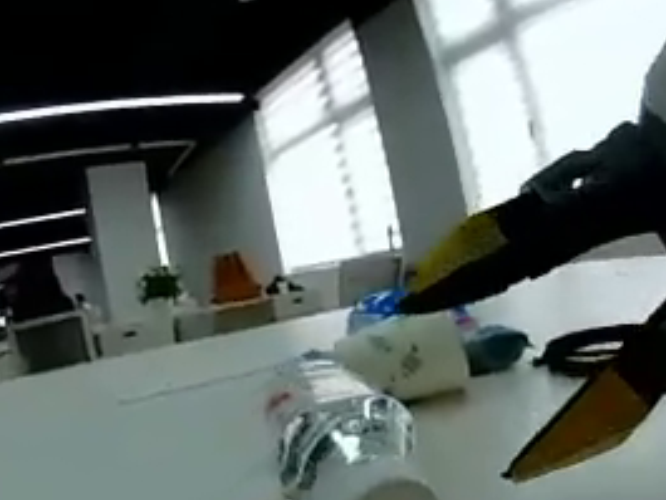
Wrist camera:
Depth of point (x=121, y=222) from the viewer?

523 cm

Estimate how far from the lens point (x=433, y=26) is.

327 cm

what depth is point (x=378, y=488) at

15 cm

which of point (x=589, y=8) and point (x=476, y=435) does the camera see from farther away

Point (x=589, y=8)

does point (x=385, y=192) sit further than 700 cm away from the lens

No

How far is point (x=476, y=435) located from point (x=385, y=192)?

368 cm

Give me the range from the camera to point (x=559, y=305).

78 cm

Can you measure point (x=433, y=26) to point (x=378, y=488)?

355 cm

